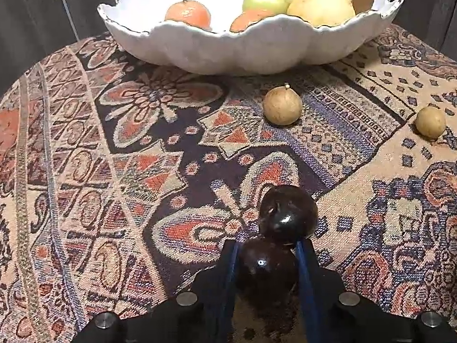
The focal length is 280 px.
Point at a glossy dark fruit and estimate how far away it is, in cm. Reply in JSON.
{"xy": [288, 210], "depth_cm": 11.8}
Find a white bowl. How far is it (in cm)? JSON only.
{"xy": [279, 42], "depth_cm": 14.6}
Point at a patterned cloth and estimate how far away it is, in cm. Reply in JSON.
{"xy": [105, 181], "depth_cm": 15.3}
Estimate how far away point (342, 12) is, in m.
0.19
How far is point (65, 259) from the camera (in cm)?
12.1
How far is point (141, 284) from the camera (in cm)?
11.7
